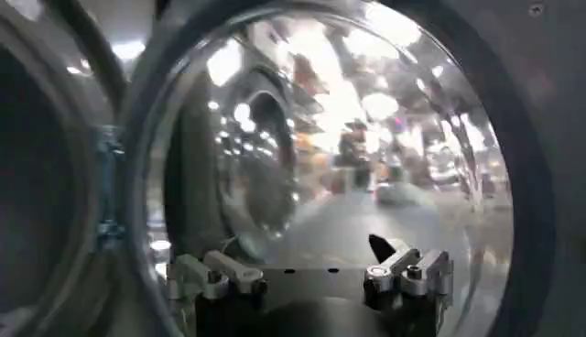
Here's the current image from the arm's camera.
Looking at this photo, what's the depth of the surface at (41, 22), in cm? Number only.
32
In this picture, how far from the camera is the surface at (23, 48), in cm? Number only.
31
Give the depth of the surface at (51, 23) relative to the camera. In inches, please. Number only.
13
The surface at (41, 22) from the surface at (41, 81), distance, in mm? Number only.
61
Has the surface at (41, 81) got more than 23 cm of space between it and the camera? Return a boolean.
true
